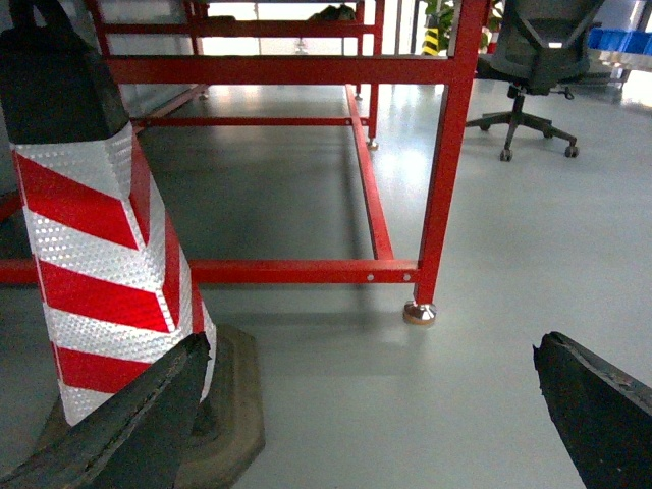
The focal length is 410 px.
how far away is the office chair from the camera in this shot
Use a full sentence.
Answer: The office chair has a depth from the camera of 1809 millimetres.
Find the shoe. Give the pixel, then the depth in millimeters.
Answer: I can't find the shoe in this picture.
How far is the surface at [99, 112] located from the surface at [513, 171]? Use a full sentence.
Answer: distance from the surface at [99, 112] to the surface at [513, 171] is roughly 1713 millimetres
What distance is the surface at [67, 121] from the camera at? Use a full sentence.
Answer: Relative to the camera, the surface at [67, 121] sits at a depth of 441 millimetres.
